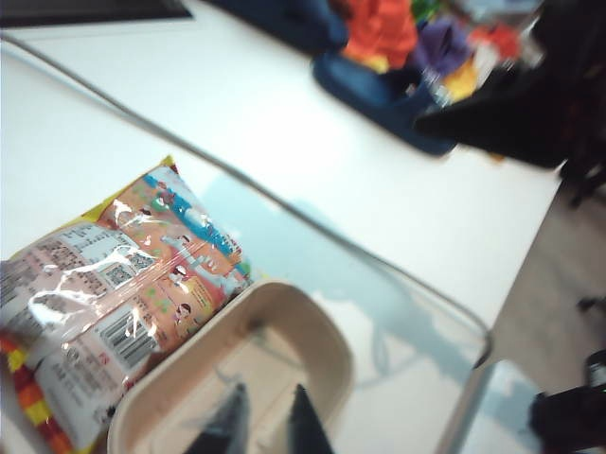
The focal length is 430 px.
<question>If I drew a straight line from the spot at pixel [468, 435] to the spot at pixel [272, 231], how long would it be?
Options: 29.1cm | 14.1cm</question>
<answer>29.1cm</answer>
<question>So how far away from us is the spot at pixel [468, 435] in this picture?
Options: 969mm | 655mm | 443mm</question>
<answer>443mm</answer>
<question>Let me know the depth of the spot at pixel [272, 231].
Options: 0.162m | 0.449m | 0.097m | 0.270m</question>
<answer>0.449m</answer>
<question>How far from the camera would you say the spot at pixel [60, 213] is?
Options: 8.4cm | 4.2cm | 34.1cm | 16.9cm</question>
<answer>34.1cm</answer>
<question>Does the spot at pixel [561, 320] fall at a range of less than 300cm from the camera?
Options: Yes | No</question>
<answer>Yes</answer>
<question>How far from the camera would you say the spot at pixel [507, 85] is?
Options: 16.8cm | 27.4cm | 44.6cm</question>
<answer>27.4cm</answer>
